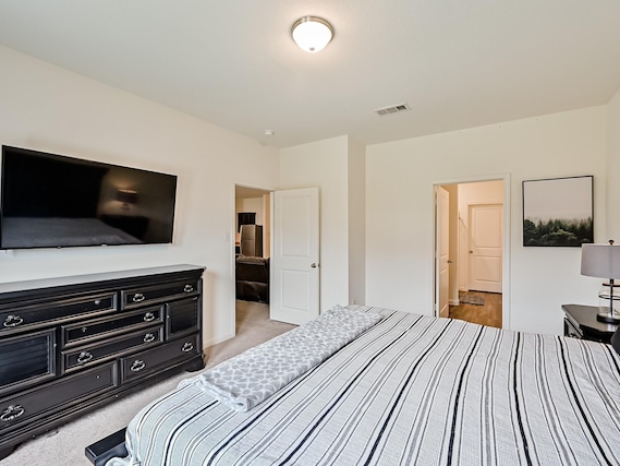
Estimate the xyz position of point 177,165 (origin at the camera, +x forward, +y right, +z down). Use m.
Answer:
(3.26, -1.41, -0.72)

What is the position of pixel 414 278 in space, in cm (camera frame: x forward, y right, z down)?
(409, 143, 62)

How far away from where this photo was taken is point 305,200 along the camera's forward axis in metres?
4.26

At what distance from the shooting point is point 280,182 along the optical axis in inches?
184

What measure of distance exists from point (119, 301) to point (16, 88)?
169 centimetres

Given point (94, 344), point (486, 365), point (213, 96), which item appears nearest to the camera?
point (486, 365)

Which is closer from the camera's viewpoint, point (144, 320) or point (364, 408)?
point (364, 408)

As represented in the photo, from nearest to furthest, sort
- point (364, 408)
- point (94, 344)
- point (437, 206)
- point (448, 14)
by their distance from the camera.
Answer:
1. point (364, 408)
2. point (448, 14)
3. point (94, 344)
4. point (437, 206)

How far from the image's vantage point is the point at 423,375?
1349 millimetres

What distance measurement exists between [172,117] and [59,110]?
976 millimetres

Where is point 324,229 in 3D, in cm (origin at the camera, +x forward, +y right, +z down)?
(424, 20, -5)

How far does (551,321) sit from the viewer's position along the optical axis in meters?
3.25

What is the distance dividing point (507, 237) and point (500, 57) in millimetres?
2055

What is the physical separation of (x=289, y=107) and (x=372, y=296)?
2.82 m

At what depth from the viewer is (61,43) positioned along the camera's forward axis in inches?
83.6

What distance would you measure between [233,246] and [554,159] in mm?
3784

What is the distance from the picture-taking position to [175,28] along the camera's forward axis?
6.38 ft

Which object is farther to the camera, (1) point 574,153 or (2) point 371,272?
(2) point 371,272

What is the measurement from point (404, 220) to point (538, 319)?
1883 millimetres

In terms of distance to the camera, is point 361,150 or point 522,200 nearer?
point 522,200

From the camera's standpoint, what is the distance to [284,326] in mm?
4242

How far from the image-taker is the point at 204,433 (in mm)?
994

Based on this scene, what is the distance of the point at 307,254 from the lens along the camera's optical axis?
424 centimetres
